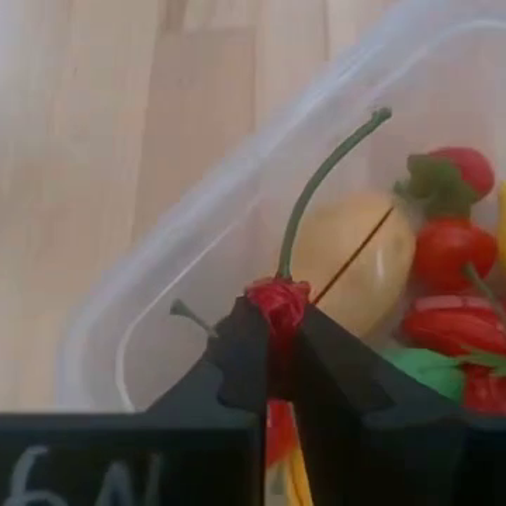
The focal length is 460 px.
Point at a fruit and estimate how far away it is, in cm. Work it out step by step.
Pixel: (454, 245)
Endpoints: (450, 291), (460, 219)
Apparent size = sqrt((460 - 450)^2 + (291 - 219)^2) = 73 px
Actual size: about 2.3 cm
Depth = focal length * actual size / apparent size = 460 * 2.3 / 73 = 14.5 cm
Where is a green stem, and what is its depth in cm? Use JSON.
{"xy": [179, 309], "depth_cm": 17.5}
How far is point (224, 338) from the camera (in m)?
0.080
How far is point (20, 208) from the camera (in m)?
0.199
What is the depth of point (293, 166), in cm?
18.5
